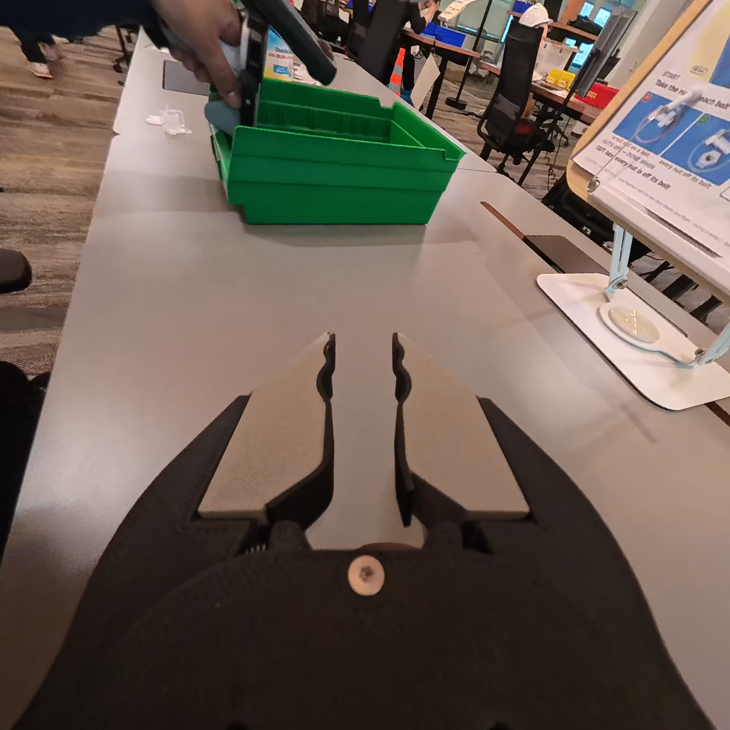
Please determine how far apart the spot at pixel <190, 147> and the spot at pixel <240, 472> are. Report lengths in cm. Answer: roughly 59.0 cm
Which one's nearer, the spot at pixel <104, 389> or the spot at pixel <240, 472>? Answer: That's the spot at pixel <240, 472>.
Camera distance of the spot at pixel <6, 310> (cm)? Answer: About 109.5 cm from the camera.
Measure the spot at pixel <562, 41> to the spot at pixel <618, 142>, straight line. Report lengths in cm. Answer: About 599.5 cm, straight-line.
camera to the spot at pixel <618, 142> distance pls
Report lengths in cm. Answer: 31.9 cm.
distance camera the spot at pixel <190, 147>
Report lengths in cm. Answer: It's 47.2 cm away.
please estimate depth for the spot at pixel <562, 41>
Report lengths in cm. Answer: Somewhere near 405.8 cm.
